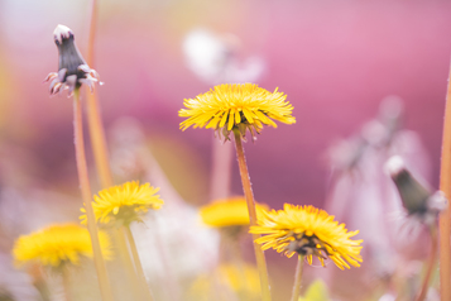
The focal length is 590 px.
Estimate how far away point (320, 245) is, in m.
0.187
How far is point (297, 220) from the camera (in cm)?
18.9
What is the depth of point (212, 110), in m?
0.200
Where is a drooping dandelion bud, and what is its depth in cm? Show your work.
Pixel: (70, 65)
Endpoints: (60, 24), (75, 89)
Apparent size = √((75 - 60)² + (89 - 24)²) = 67 px
Actual size ≈ 2.2 cm
Depth = focal length × actual size / apparent size = 590 × 2.2 / 67 = 19.4 cm
